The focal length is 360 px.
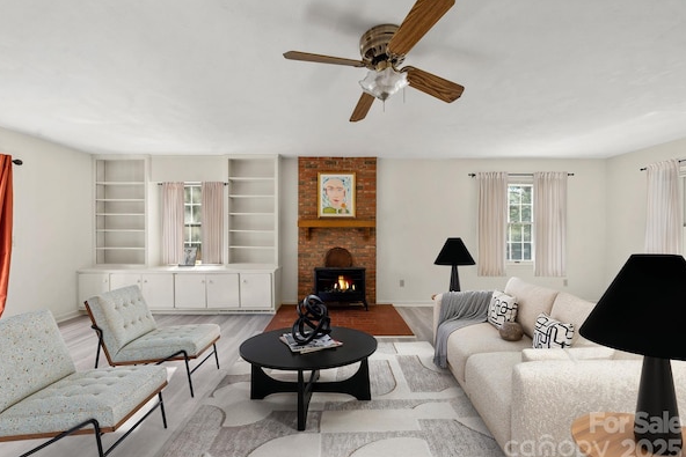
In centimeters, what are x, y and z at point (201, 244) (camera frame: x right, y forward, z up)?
(-238, 592, -27)

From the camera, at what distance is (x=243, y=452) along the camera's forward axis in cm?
203

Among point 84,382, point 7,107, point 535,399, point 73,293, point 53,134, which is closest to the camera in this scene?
point 535,399

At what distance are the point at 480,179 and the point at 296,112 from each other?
3.68m

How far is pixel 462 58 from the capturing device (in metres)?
2.50

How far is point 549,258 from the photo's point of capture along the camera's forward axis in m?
6.03

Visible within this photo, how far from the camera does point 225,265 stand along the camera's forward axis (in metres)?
5.70

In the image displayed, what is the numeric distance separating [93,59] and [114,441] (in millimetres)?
2533

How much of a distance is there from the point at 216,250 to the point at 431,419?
442cm

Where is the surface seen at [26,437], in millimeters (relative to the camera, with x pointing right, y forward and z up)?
(-1503, 1651, -994)

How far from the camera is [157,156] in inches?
226

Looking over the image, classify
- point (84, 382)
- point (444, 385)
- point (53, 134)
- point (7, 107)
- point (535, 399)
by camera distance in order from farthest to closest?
point (53, 134)
point (7, 107)
point (444, 385)
point (84, 382)
point (535, 399)

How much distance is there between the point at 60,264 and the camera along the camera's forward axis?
4956 mm

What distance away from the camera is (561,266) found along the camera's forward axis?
604cm

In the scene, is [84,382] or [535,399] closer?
[535,399]

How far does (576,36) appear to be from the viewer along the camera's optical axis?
225cm

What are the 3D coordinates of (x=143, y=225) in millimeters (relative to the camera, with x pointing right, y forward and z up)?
(-3341, 5890, 58)

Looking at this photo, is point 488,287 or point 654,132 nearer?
point 654,132

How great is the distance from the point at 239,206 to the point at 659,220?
20.3 feet

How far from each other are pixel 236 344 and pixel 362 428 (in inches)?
87.4

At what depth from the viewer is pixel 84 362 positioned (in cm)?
341

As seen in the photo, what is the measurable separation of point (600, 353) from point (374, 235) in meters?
4.19

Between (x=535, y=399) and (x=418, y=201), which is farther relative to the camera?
(x=418, y=201)
